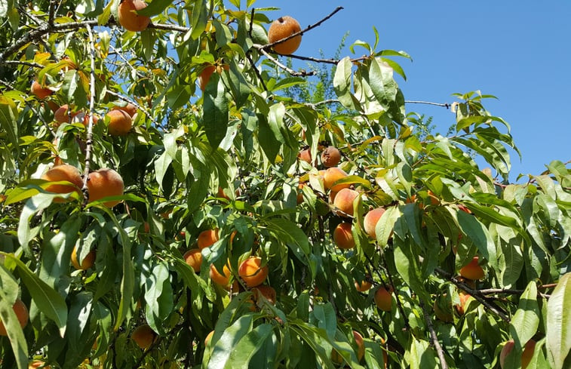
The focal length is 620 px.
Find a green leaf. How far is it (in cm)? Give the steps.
Pixel: (41, 293)
Opposite edges: (2, 252), (65, 330)
Size in pixels = sqrt((65 - 2)^2 + (330 - 252)^2) = 100 px
Real size: about 12.4 cm
Distance = focal length * real size / size in pixels = 620 * 12.4 / 100 = 76.9 cm
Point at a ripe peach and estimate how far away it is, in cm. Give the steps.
Pixel: (63, 176)
Opposite edges: (41, 177), (82, 182)
Size in pixels = sqrt((82 - 41)^2 + (182 - 177)^2) = 41 px
Real size: about 6.6 cm
Distance = focal length * real size / size in pixels = 620 * 6.6 / 41 = 99.8 cm
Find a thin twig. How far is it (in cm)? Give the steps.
Pixel: (90, 118)
Opposite edges: (86, 204), (90, 26)
Size in pixels = sqrt((90 - 86)^2 + (204 - 26)^2) = 178 px
Real size: about 30.2 cm
Distance = focal length * real size / size in pixels = 620 * 30.2 / 178 = 105.2 cm
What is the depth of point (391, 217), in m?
1.061
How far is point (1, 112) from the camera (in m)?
1.165
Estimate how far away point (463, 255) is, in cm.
112.5
